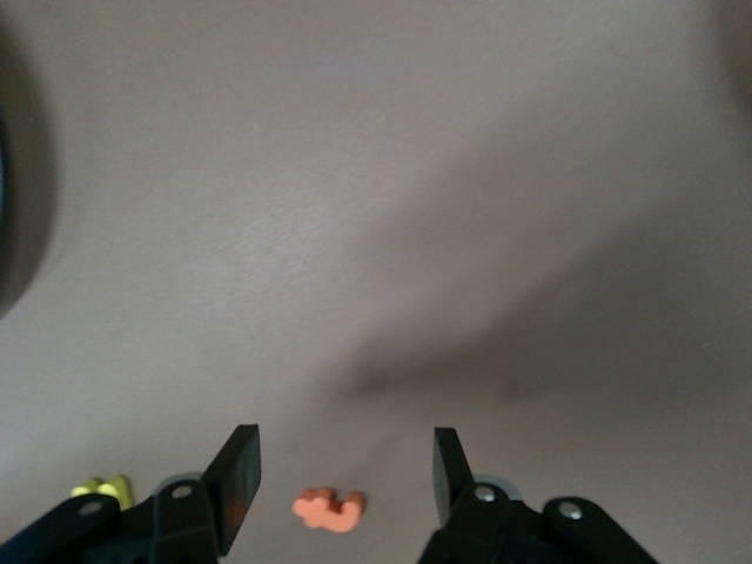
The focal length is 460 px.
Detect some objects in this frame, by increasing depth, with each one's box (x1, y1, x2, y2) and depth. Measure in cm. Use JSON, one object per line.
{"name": "orange foam piece", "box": [291, 488, 365, 532], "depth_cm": 21.1}
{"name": "yellow foam piece", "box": [72, 475, 134, 511], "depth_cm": 22.8}

